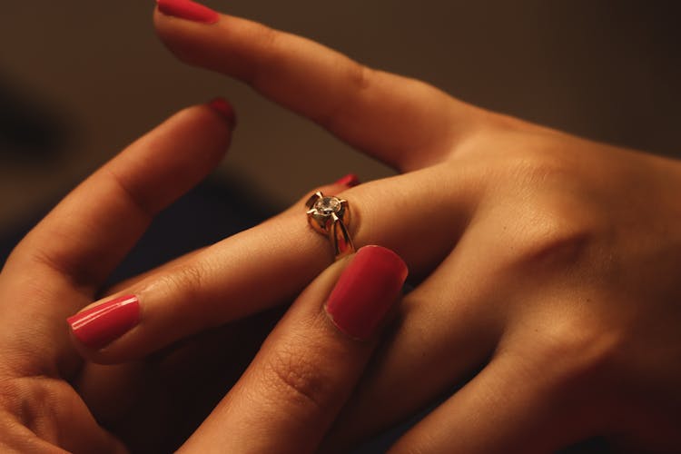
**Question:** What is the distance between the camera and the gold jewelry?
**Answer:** Roughly 6.6 in.

